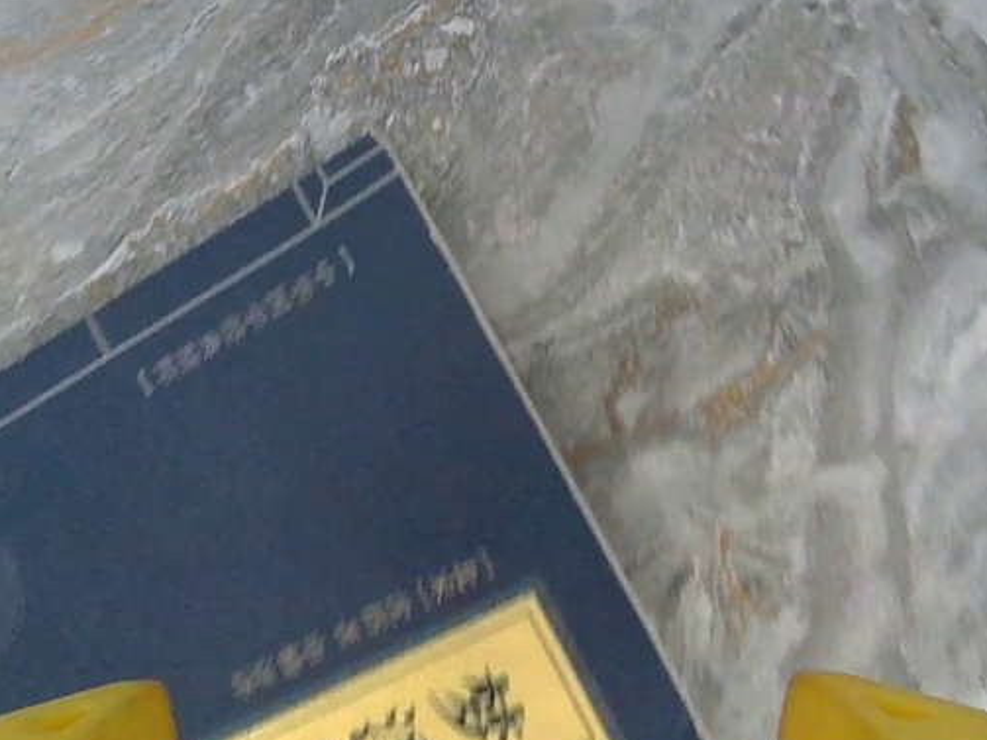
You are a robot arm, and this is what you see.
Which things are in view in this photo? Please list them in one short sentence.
A dark blue book with a yellow label, a grey marbled surface and two yellow gripper tips are in view.
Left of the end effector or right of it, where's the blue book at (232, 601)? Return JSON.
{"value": "left"}
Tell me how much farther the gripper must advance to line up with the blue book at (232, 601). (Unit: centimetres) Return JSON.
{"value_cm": 4.9}
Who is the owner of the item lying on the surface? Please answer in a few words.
The photo cannot show that.
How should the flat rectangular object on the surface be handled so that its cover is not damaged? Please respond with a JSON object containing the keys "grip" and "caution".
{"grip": "Hold it gently by opposite edges and keep it closed while lifting.", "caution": "Avoid bending the corners or scraping the printed cover."}
